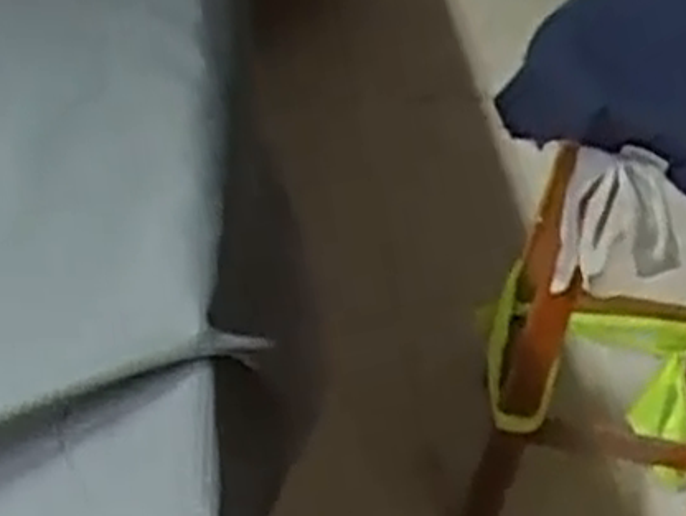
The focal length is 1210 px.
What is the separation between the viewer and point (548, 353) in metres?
1.154

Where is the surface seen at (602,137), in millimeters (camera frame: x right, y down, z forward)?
(212, -98, 972)

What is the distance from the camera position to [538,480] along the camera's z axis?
1.340 meters

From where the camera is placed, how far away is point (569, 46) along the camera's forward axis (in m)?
1.012

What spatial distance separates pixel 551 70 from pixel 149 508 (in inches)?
26.38

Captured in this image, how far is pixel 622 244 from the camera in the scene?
1055mm

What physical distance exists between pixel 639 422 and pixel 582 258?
432 millimetres

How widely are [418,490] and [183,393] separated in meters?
0.944

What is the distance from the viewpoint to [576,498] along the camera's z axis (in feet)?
4.467

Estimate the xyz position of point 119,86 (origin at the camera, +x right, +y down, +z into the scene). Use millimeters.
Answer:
(-132, -102, 720)

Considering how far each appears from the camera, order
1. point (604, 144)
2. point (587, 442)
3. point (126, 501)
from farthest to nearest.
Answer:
1. point (587, 442)
2. point (604, 144)
3. point (126, 501)

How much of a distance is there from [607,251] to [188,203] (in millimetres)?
585

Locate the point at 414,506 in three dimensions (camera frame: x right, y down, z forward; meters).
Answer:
(0.081, 0.281, 1.368)

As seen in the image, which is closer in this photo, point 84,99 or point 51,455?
point 51,455

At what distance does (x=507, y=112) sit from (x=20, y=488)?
0.660m

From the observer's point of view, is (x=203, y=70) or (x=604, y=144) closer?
(x=203, y=70)

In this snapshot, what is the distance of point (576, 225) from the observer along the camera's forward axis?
3.469ft

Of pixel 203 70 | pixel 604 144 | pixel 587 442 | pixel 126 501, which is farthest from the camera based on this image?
pixel 587 442

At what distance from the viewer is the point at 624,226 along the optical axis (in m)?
1.041

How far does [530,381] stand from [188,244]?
2.233 feet

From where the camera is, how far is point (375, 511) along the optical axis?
4.469ft

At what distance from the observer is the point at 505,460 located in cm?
130.9

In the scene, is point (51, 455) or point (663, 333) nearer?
point (51, 455)
